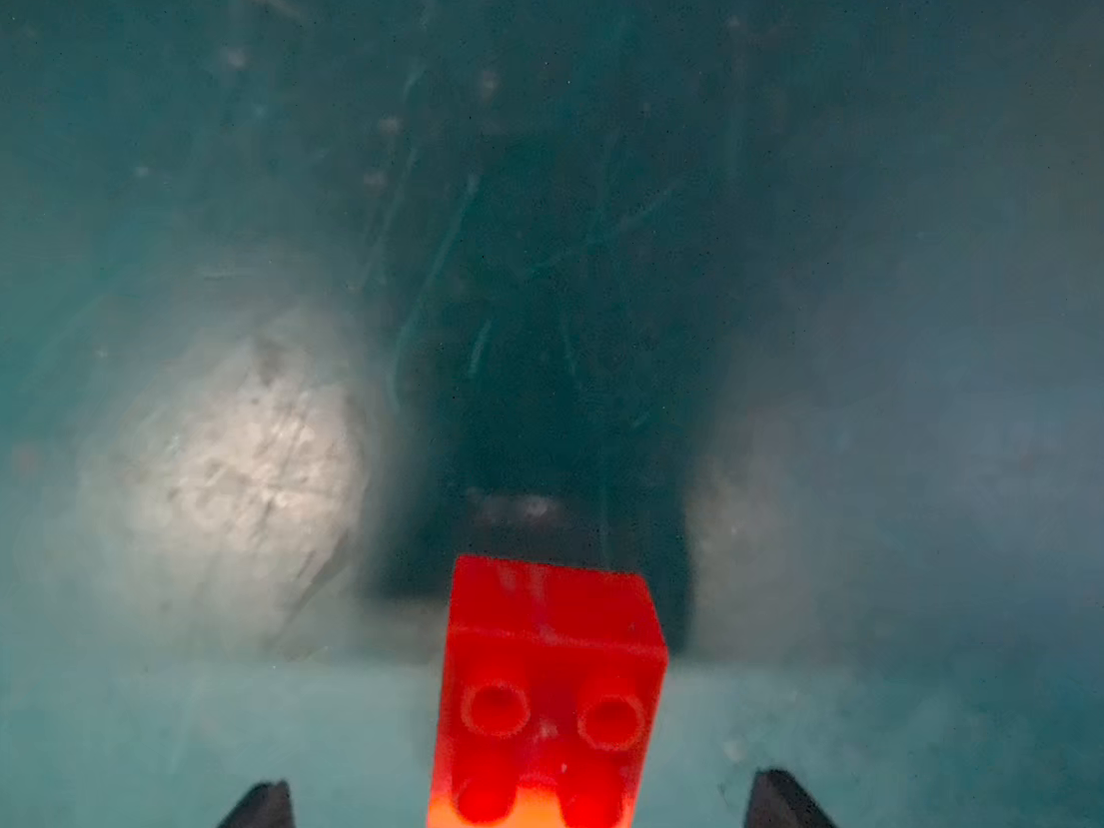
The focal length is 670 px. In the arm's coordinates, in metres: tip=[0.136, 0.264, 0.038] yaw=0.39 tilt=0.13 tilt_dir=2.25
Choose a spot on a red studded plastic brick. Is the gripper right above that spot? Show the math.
Red studded plastic brick: at (554, 642)
Where the gripper would land: (488, 784)
Error right in the image ≈ 0.010 m
Error up in the image ≈ 0.022 m
Image right, in the arm's axes = (cos(yaw), sin(yaw)) = (cos(0.39), sin(0.39)) = (0.925, 0.380)
Image up, in the arm's axes = (-sin(yaw), cos(yaw)) = (-0.380, 0.925)
Move = error right * image right + error up * image up = 0.010 * (0.925, 0.380) + 0.022 * (-0.380, 0.925) = (0.001, 0.024) m
Target = tip + move = (0.136, 0.264) + (0.001, 0.024) = (0.137, 0.288) m
Distance to move = sqrt(0.001^2 + 0.024^2) = 0.024 m
Lined up (within 0.02 m)? 0.024 >= 0.02, so no
